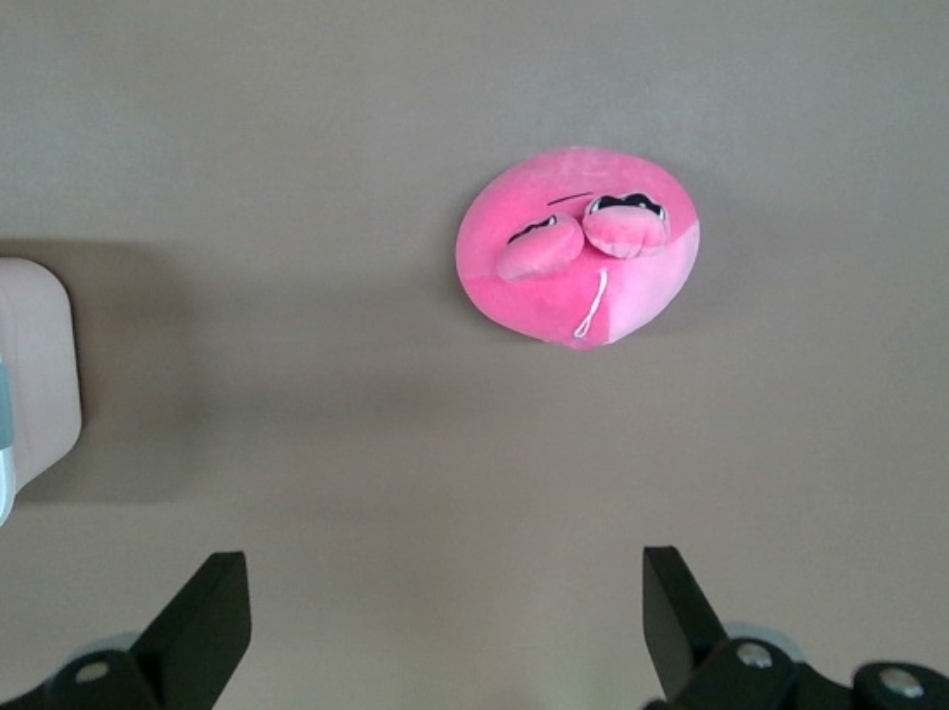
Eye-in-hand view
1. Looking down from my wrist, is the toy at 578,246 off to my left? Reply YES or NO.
NO
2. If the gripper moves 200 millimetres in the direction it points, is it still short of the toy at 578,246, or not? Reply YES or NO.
YES
